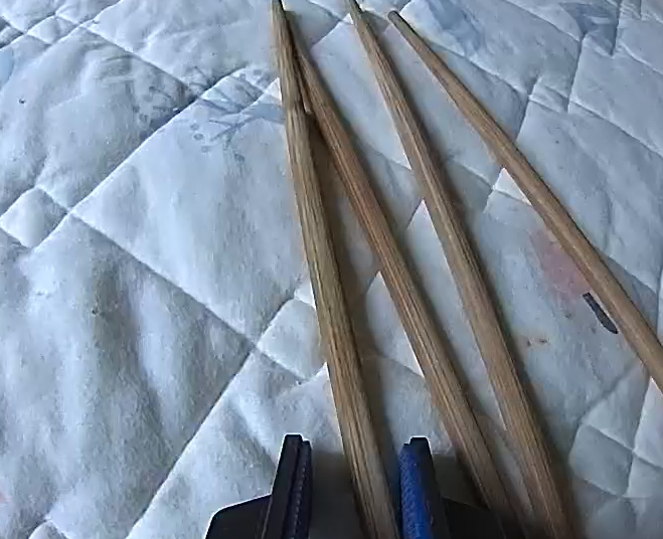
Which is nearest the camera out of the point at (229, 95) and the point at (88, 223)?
the point at (88, 223)

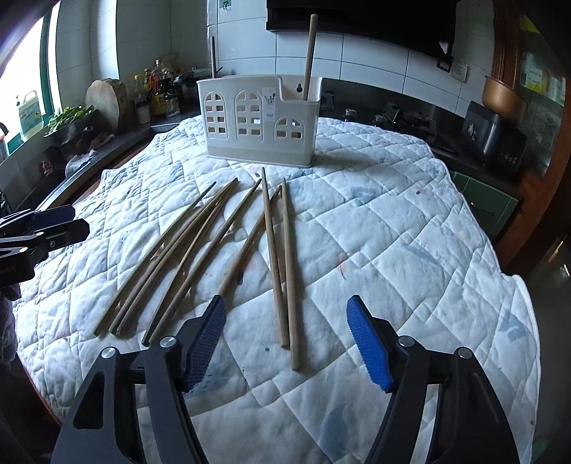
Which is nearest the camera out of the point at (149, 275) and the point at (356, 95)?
the point at (149, 275)

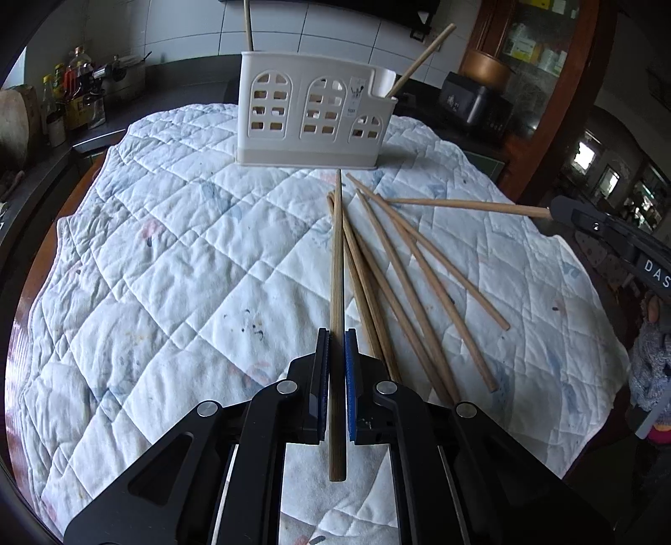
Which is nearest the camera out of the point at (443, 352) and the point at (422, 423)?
the point at (422, 423)

